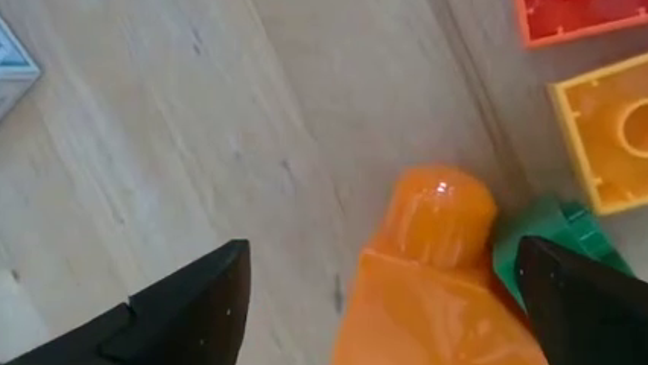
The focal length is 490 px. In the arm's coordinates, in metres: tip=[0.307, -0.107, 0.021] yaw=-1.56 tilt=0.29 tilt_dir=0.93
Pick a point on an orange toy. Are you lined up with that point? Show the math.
Orange toy: pixel (440, 307)
Where the gripper would land: (384, 253)
Gap right in the picture ≈ 0.013 m
Gap up in the picture ≈ -0.011 m
Picture right, in the arm's axes = (cos(yaw), sin(yaw)) = (cos(-1.56), sin(-1.56)) = (0.011, -1.000)
Picture up, in the arm's axes = (-sin(yaw), cos(yaw)) = (1.000, 0.011)
Move = gap right · picture right + gap up · picture up = 0.013 · (0.011, -1.000) + (-0.011) · (1.000, 0.011) = (-0.011, -0.013) m
New position = tip + move = (0.307, -0.107) + (-0.011, -0.013) = (0.296, -0.120) m
Length of the move = √((-0.011)² + (-0.013)²) = 0.017 m
Lined up (within 0.02 m)? 0.017 < 0.02, so yes
